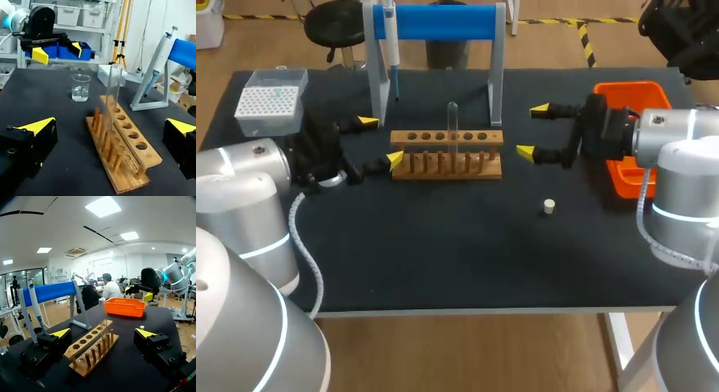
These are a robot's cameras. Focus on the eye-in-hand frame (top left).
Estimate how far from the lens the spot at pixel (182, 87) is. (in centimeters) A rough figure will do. About 241 centimeters
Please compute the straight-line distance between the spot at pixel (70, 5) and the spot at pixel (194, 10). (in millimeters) About 2849 millimeters
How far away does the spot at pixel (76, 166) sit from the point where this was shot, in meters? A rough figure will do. About 0.29 meters
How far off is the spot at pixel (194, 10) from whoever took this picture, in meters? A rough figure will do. About 2.55 meters
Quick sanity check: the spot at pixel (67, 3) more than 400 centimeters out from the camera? Nope
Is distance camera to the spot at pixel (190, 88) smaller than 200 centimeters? Yep
